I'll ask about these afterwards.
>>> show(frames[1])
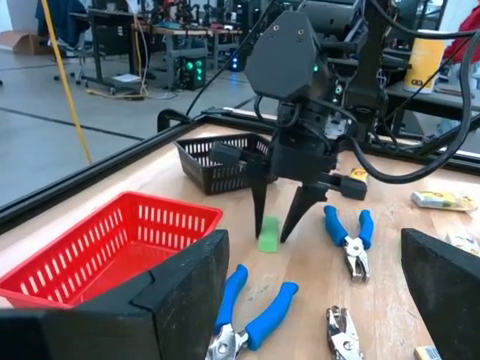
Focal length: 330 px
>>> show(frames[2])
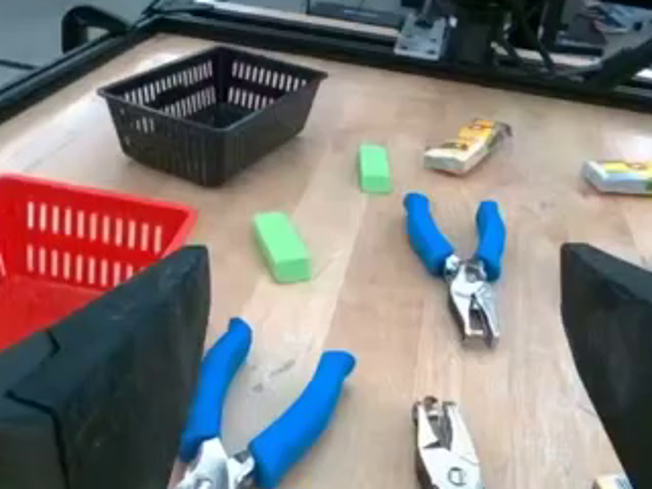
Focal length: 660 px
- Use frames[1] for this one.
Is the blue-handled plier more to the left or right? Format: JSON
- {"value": "right"}
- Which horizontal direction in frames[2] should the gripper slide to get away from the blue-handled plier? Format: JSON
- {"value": "right"}
